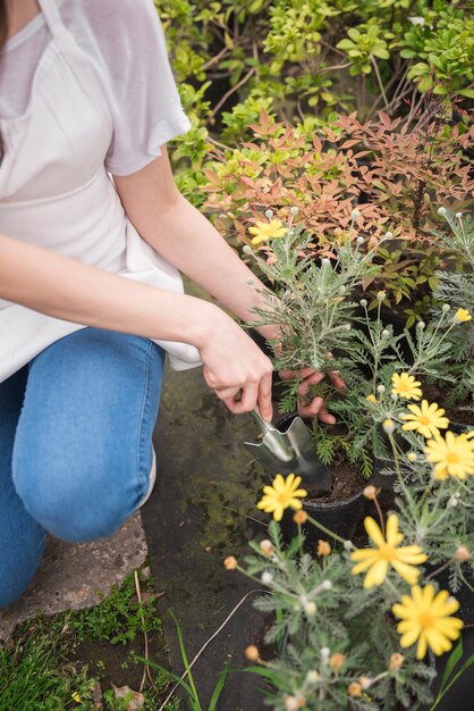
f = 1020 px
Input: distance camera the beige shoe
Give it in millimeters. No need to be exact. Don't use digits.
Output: one thousand one hundred eighteen millimetres
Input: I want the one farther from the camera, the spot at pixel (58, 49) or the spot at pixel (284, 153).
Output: the spot at pixel (284, 153)
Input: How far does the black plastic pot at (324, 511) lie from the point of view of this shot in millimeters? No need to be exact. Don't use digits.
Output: one thousand twenty-five millimetres
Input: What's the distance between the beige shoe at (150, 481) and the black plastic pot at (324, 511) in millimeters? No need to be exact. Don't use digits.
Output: two hundred seven millimetres
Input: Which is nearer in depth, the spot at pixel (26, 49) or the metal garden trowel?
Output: the spot at pixel (26, 49)
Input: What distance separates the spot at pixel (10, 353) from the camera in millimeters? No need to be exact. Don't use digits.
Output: nine hundred seventy-eight millimetres
